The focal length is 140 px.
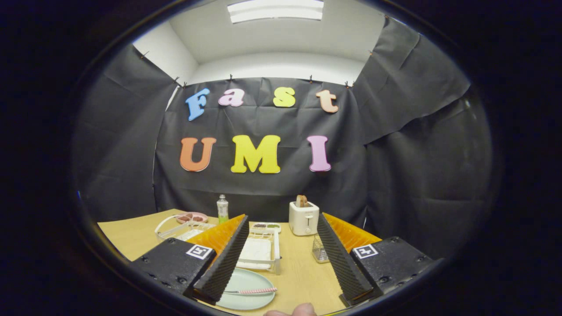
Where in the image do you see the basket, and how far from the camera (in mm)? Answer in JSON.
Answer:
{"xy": [320, 251], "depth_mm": 321}

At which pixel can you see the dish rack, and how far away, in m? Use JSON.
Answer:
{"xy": [264, 252], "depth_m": 0.380}

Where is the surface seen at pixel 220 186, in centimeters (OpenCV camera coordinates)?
(-42.8, 19.2, 85.8)

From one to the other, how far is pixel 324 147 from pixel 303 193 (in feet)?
1.291

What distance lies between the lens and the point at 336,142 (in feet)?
3.188

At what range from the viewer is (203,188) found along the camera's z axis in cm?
83.7

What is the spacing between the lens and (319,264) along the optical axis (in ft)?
0.979

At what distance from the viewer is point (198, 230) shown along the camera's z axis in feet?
1.541

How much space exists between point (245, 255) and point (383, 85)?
4.106 ft

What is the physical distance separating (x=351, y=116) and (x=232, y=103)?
0.958m

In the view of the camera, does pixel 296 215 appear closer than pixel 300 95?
Yes

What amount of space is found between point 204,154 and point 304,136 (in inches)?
28.35

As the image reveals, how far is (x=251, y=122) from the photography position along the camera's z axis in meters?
0.938

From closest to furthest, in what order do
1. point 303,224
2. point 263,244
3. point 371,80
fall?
point 263,244
point 303,224
point 371,80

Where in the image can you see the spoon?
(257,291)

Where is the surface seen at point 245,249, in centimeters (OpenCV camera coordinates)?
(-13.9, 35.6, 39.0)

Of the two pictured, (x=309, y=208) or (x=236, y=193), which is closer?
(x=309, y=208)

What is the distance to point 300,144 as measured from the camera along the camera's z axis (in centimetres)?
96.1

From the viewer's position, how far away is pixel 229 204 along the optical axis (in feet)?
2.768

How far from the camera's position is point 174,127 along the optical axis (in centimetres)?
85.2
